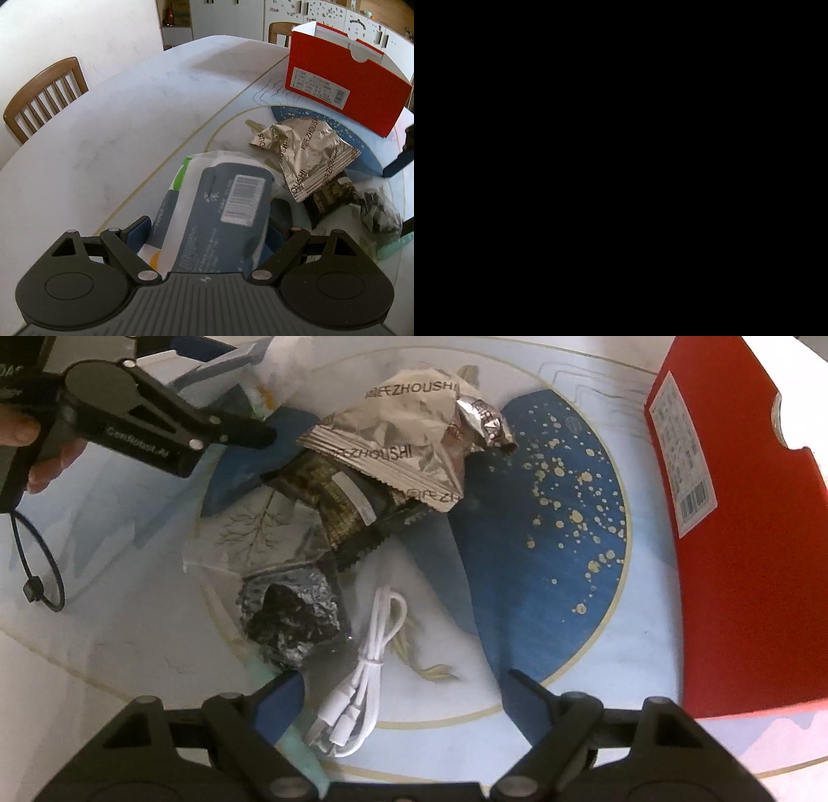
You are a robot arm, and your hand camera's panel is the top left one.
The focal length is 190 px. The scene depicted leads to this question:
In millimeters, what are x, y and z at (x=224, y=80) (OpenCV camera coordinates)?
(31, -172, 329)

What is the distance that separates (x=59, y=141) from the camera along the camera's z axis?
261 millimetres

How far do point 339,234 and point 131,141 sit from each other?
9.81 inches

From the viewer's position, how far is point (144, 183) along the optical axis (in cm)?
20.3

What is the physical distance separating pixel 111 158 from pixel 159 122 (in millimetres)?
85

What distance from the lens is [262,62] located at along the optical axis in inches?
15.18

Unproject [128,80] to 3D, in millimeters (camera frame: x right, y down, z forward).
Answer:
(-174, -203, 362)

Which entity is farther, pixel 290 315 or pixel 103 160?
pixel 103 160

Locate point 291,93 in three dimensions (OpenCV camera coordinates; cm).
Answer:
(14.8, -14.1, 29.8)

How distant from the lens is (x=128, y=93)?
32.5 cm

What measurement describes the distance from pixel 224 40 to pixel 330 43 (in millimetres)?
432

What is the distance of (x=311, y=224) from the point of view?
0.500ft

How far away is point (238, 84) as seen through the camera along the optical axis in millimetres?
319

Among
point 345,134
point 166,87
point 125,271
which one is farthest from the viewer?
point 166,87

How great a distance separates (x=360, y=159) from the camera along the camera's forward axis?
20.1 centimetres

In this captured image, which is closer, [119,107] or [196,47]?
[119,107]

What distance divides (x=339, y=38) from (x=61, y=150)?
65.5cm

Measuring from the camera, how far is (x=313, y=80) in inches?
9.14

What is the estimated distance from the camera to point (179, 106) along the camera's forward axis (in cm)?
28.5

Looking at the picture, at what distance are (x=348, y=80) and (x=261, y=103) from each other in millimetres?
145

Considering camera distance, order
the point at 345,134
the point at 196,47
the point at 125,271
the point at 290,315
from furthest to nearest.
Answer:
the point at 196,47 → the point at 345,134 → the point at 125,271 → the point at 290,315

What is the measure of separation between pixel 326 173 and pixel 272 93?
0.202 m

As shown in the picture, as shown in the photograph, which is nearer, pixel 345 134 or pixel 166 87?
pixel 345 134
